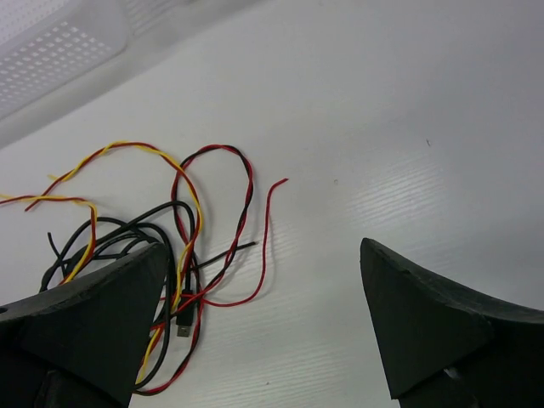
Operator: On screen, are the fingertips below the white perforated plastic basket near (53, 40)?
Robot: Yes.
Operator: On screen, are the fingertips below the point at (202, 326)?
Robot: No.
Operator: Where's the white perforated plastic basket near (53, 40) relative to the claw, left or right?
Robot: Confirmed: left.
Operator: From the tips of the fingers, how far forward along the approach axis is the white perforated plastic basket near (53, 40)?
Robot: That'd be 258 mm.
